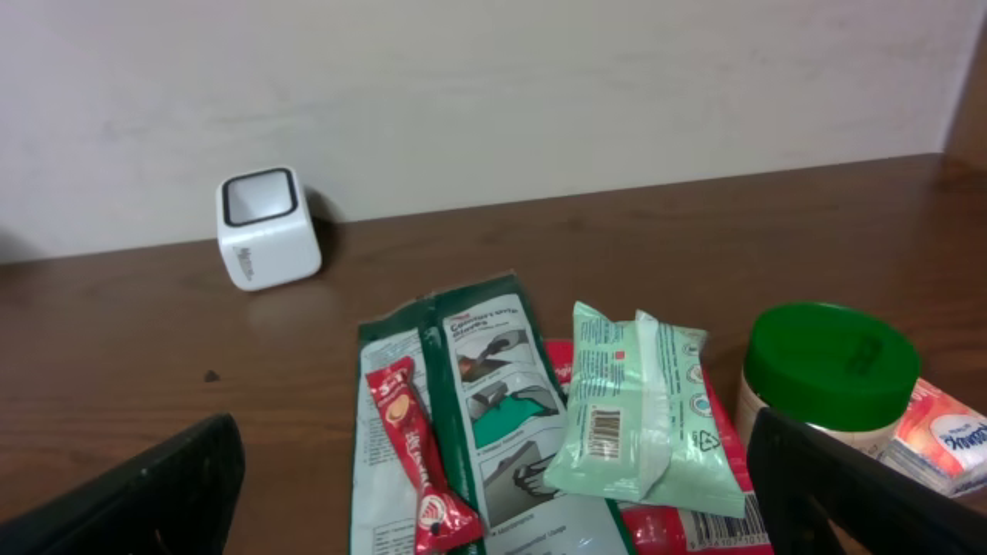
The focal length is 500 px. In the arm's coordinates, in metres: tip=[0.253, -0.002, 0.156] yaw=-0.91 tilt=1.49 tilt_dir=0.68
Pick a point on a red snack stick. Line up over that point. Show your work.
Red snack stick: pixel (451, 526)
Going straight down, the gripper lands: below the image
Gap right in the image ≈ -0.037 m
Gap up in the image ≈ 0.077 m
Image right, in the arm's axes = (cos(yaw), sin(yaw)) = (cos(-0.91), sin(-0.91)) = (0.614, -0.790)
Image up, in the arm's axes = (-sin(yaw), cos(yaw)) = (0.790, 0.614)
Move = gap right * image right + gap up * image up = -0.037 * (0.614, -0.790) + 0.077 * (0.790, 0.614) = (0.038, 0.077) m
Target = tip + move = (0.253, -0.002) + (0.038, 0.077) = (0.291, 0.075) m
Length of the move = sqrt(0.038^2 + 0.077^2) = 0.086 m
Lined up before moving (within 0.02 m)? 0.086 >= 0.02, so no
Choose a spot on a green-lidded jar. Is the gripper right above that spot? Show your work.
Green-lidded jar: pixel (830, 364)
Going straight down, the gripper lands: below the image
Gap right in the image ≈ 0.140 m
Gap up in the image ≈ 0.109 m
Image right, in the arm's axes = (cos(yaw), sin(yaw)) = (cos(-0.91), sin(-0.91)) = (0.614, -0.790)
Image up, in the arm's axes = (-sin(yaw), cos(yaw)) = (0.790, 0.614)
Move = gap right * image right + gap up * image up = 0.140 * (0.614, -0.790) + 0.109 * (0.790, 0.614) = (0.172, -0.044) m
Target = tip + move = (0.253, -0.002) + (0.172, -0.044) = (0.425, -0.046) m
Length of the move = sqrt(0.172^2 + (-0.044)^2) = 0.178 m
Lined up (within 0.02 m)? 0.178 >= 0.02, so no
